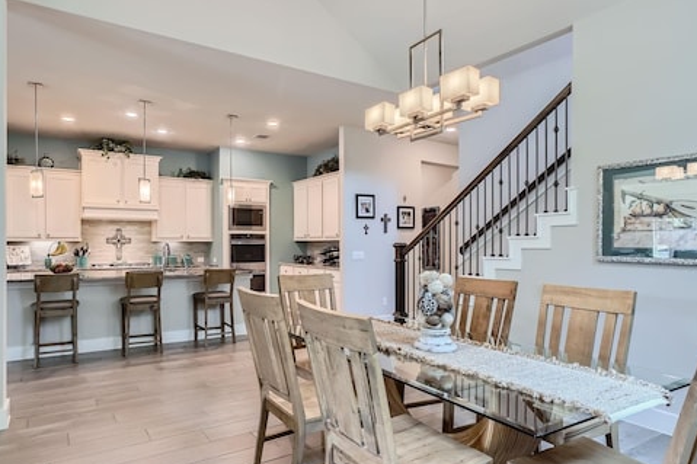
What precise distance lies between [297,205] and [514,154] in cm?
367

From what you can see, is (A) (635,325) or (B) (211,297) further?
(B) (211,297)

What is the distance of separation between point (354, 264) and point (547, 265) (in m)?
2.79

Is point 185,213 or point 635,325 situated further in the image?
point 185,213

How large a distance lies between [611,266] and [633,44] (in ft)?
5.12

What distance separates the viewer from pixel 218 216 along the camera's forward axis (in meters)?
7.10

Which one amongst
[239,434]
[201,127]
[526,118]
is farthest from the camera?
[201,127]

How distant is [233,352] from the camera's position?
478 centimetres

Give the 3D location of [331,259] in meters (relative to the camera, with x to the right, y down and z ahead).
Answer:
(-0.30, 0.44, 6.92)

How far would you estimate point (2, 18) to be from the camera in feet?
8.84

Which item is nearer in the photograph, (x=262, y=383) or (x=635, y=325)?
(x=262, y=383)

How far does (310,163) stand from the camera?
8053mm

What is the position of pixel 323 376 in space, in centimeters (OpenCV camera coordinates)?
(-10, 56, 169)

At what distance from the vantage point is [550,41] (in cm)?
418

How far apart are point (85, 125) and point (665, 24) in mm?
6299

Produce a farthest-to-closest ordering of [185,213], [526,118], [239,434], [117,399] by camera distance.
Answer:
[185,213] → [526,118] → [117,399] → [239,434]

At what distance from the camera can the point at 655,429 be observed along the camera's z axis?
10.2 ft

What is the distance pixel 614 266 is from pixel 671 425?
3.51ft

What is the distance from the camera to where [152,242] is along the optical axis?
6988 mm

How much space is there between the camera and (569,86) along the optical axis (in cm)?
376

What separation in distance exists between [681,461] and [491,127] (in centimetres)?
457

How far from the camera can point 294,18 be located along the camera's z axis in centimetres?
405

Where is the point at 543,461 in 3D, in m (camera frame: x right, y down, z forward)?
(0.69, 0.82, 1.62)
